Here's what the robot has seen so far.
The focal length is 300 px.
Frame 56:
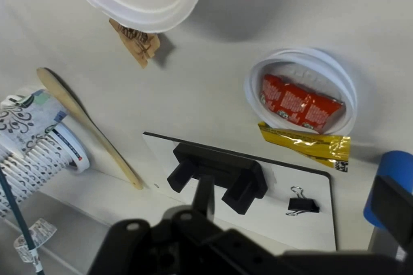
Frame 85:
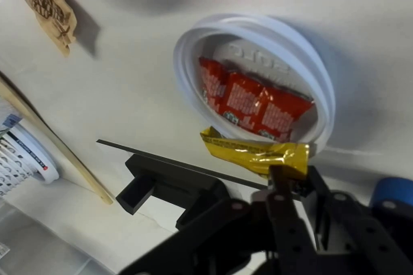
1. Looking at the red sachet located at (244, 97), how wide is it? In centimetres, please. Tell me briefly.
The red sachet located at (244, 97): about 2.3 cm.
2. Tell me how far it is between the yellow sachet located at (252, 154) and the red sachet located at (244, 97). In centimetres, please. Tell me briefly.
About 3.2 cm apart.
